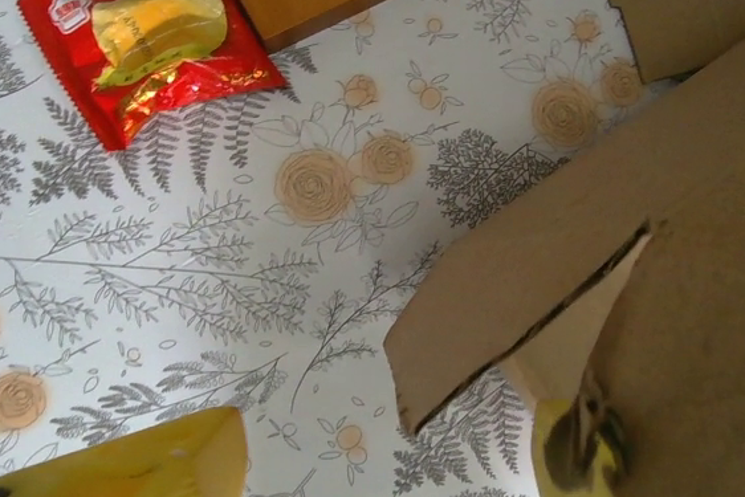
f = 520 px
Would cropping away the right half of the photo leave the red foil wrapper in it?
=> Yes.
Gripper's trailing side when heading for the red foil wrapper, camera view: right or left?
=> Right.
